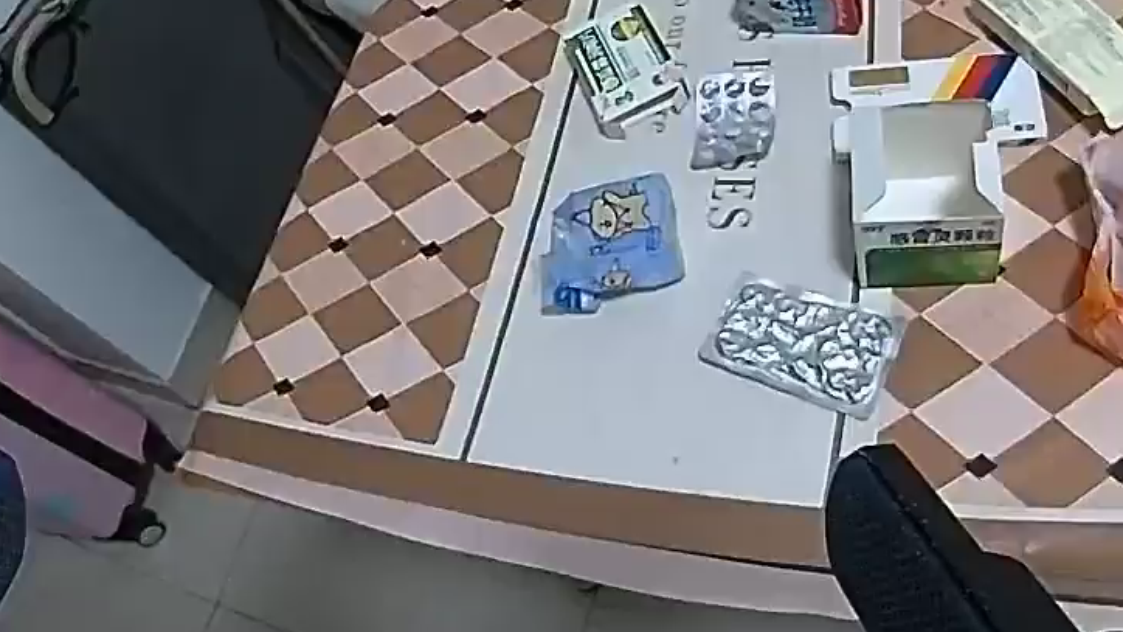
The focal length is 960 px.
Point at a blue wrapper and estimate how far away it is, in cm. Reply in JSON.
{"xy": [613, 241], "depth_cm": 61.8}
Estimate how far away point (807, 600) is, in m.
0.430
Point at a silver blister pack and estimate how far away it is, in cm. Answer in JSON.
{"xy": [799, 342], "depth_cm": 51.4}
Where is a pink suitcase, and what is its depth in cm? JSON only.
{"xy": [31, 412], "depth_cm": 131.0}
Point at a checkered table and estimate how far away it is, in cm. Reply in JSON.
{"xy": [435, 210], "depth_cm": 71.2}
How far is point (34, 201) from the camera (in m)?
1.365
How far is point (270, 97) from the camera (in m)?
1.487
